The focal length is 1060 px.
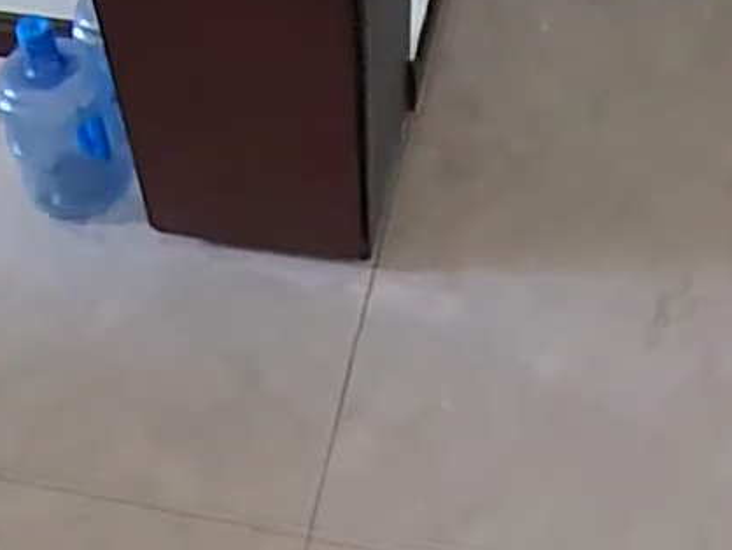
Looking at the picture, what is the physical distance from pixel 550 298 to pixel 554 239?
0.13 metres

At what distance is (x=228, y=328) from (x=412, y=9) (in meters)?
0.64

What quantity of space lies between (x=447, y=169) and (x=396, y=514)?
2.202ft

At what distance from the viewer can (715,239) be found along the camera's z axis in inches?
71.89

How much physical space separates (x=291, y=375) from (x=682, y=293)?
0.65 metres

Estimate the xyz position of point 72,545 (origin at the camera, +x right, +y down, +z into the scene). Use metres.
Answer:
(-0.418, 0.382, 1.549)

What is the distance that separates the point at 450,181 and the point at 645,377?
0.49 metres

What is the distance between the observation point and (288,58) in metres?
1.47

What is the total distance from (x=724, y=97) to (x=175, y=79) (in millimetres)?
1085

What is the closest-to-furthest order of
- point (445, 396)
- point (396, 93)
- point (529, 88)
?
1. point (445, 396)
2. point (396, 93)
3. point (529, 88)

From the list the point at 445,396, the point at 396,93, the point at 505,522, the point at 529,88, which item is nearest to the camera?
the point at 505,522

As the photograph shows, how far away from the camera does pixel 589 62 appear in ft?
6.86

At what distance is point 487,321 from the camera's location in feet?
5.61

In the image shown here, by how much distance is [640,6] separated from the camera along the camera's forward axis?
2211mm

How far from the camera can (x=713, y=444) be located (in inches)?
61.24

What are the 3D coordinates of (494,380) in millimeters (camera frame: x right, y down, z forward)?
(194, 158, 1633)

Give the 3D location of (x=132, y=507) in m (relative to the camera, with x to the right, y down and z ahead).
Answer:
(-0.338, 0.333, 1.568)

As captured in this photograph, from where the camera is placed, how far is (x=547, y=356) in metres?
1.66

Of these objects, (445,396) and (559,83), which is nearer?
(445,396)

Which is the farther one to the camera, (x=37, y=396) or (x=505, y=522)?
(x=37, y=396)

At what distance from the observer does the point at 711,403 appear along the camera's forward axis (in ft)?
5.27

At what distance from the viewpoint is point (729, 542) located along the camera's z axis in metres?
1.47

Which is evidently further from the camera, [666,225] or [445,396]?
[666,225]
